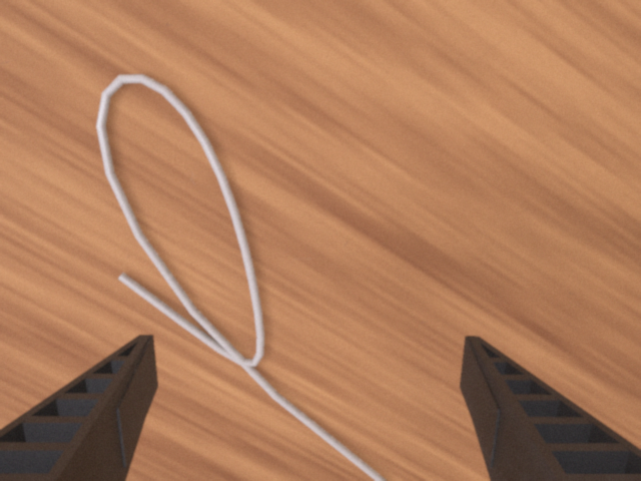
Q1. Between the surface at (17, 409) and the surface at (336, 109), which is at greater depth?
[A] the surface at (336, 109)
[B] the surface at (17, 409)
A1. [B] the surface at (17, 409)

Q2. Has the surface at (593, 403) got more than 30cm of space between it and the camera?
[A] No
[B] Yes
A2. [A] No

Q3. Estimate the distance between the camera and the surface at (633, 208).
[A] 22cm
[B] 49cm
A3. [A] 22cm

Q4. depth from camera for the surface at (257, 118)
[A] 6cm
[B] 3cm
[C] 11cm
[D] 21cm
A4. [D] 21cm

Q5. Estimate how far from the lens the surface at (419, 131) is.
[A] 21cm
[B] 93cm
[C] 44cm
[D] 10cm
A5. [A] 21cm

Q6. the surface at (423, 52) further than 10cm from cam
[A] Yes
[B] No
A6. [A] Yes

